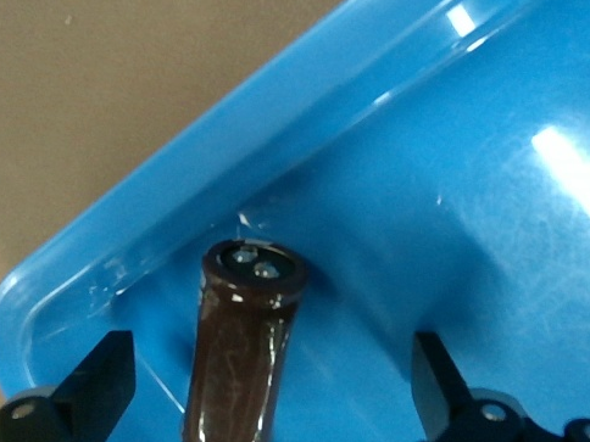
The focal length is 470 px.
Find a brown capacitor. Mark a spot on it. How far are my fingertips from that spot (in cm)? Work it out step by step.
Where the fingertips would meet: at (272, 359), depth ~ 16.4 cm
Brown capacitor: at (243, 354), depth ~ 12.4 cm
Ahead = object depth - fingertip depth = 12.4 - 16.4 = -4.0 cm
Right of the fingertips ~ -0.5 cm
Down from the fingertips ~ -1.6 cm
Distance = sqrt(ahead**2 + right**2 + down**2) = sqrt((-4.0)**2 + (-0.5)**2 + (-1.6)**2) = 4.3 cm
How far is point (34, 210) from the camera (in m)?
0.161
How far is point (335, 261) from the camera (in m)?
0.140
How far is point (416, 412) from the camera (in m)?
0.149
